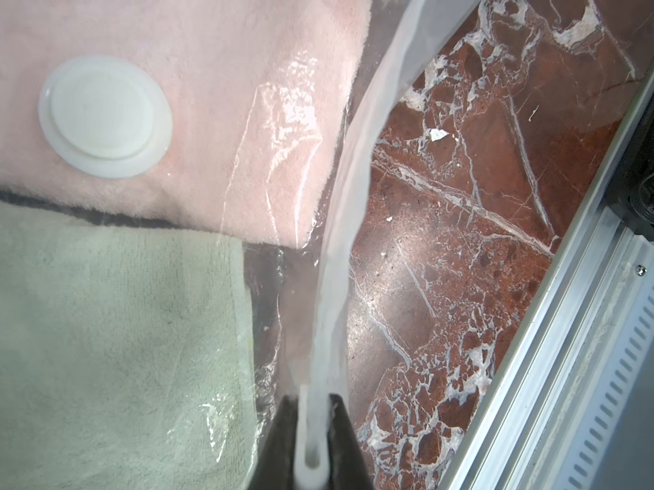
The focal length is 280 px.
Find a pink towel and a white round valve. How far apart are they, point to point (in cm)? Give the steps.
Pink towel: at (251, 65), depth ≈ 13.6 cm
White round valve: at (102, 107), depth ≈ 11.8 cm
Difference in the image plane ≈ 6.5 cm
Depth difference = 13.6 − 11.8 = 1.8 cm
Total distance = √(difference in the image plane² + depth difference²) = √(6.5² + 1.8²) = 6.7 cm
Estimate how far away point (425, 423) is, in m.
0.219
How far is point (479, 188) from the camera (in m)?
0.236
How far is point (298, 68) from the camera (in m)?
0.139
